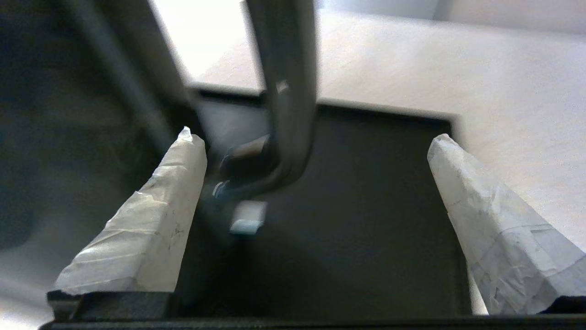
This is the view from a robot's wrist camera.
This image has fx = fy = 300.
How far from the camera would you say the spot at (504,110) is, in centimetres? 26.8
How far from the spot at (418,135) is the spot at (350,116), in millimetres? 63
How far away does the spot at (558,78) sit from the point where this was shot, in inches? 11.4
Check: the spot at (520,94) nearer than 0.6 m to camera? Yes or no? Yes.
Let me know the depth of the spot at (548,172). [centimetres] 22.8
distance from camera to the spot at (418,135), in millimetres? 262
